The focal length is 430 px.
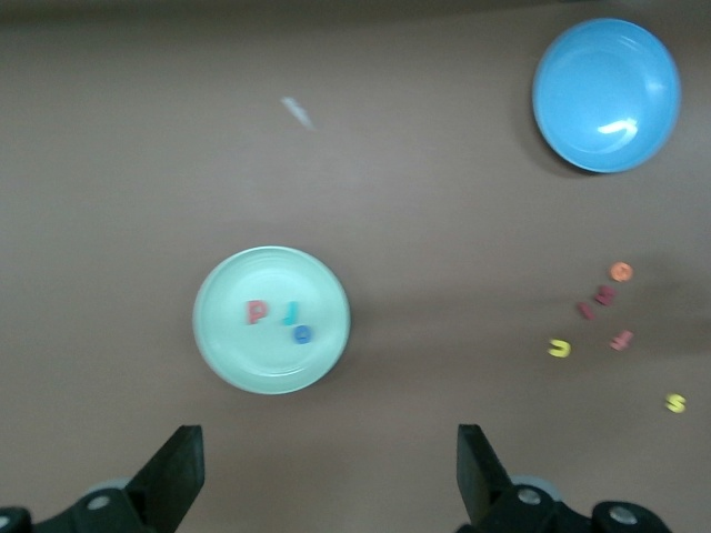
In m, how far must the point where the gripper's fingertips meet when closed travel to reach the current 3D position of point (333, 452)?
0.487

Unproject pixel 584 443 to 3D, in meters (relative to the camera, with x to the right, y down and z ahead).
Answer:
(0.336, 0.257, 0.636)

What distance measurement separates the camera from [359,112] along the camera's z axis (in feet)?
1.869

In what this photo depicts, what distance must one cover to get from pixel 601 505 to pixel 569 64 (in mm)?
622

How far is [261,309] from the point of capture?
22.69 inches

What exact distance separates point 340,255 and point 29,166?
1.365 ft

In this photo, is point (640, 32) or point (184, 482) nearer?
point (184, 482)

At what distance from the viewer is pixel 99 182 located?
1.822 feet

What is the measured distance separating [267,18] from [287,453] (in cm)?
58.7

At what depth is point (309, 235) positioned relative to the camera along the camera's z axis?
58.0 centimetres

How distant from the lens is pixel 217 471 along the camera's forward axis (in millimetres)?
601

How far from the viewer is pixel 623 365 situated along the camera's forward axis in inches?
24.76

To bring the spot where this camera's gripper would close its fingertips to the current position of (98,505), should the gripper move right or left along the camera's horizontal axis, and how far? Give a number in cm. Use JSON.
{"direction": "left", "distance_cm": 5.1}

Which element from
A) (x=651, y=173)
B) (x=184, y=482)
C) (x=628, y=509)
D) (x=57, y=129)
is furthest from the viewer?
(x=651, y=173)

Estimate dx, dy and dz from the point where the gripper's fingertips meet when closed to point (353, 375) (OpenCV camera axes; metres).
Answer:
(0.003, 0.084, 0.438)

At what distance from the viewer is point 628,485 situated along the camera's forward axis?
64.7 cm

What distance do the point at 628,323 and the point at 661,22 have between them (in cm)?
42.0

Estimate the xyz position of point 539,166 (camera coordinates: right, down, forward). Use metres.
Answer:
(0.250, -0.146, 0.594)

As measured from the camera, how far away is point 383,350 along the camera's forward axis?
602 mm

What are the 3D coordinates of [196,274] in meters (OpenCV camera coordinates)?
(-0.218, 0.005, 0.575)

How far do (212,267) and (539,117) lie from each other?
47.8 centimetres

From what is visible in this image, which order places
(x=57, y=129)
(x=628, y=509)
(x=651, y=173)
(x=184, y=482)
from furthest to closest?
(x=651, y=173)
(x=57, y=129)
(x=184, y=482)
(x=628, y=509)

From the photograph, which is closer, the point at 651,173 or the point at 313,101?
the point at 313,101

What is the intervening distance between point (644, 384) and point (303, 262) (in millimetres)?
533

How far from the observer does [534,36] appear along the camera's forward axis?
576mm

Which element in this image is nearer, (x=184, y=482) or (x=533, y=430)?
(x=184, y=482)

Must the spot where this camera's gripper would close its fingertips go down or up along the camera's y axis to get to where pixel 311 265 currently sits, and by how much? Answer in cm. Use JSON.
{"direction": "up", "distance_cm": 6.9}
